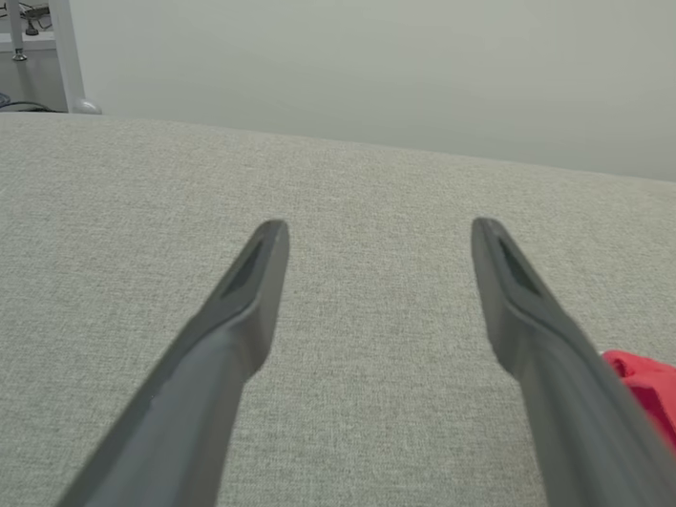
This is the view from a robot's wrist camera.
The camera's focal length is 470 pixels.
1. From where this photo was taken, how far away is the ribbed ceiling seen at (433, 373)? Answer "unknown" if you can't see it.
unknown
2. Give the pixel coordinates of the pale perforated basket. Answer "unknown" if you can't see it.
unknown
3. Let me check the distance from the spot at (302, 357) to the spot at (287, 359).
0.7 cm
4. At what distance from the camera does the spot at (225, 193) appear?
34.6 cm
